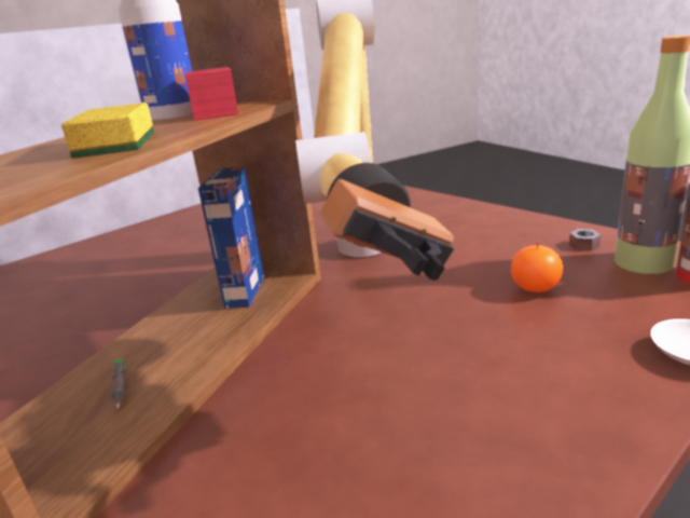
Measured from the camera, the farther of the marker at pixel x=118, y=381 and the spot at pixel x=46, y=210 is the spot at pixel x=46, y=210.
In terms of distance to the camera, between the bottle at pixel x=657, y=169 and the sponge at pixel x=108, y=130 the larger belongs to the bottle.
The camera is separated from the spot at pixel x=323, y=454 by 48.4 cm.
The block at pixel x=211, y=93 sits 60.0 cm from the camera.
